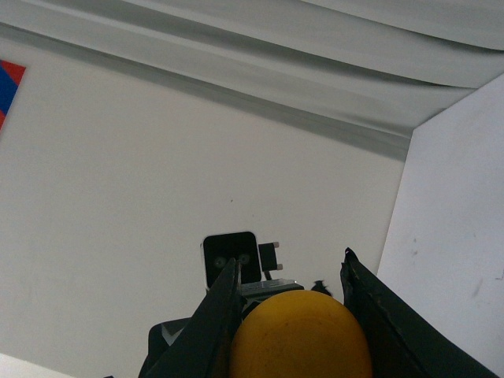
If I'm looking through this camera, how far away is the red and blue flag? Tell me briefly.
84.9 cm.

